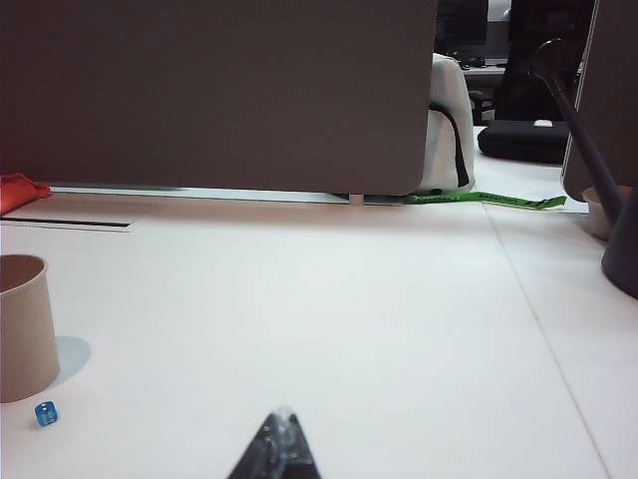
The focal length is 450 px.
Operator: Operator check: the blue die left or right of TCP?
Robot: Left.
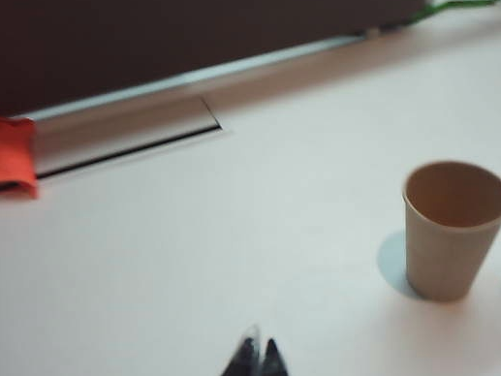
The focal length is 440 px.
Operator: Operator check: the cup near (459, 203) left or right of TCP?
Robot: Right.
